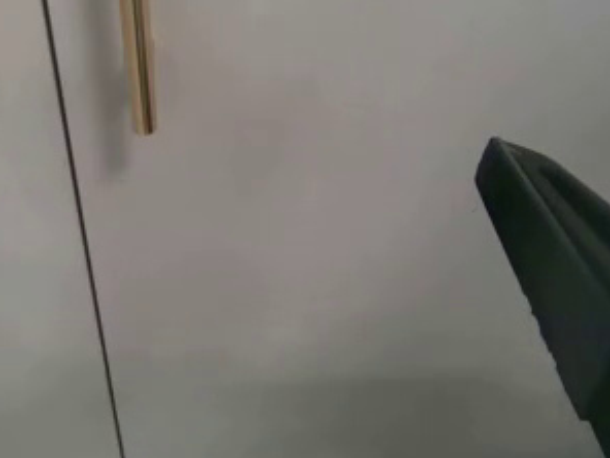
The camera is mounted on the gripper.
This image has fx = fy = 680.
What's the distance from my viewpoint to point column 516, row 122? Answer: Roughly 12 inches from the viewpoint.
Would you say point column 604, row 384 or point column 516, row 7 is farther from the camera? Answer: Farther: point column 516, row 7
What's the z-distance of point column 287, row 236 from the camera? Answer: Depth: 14 inches.
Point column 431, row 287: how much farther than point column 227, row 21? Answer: Around 6 inches deeper.
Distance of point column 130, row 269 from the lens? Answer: Somewhere near 14 inches.
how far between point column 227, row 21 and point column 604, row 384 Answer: It comes to 8 inches.
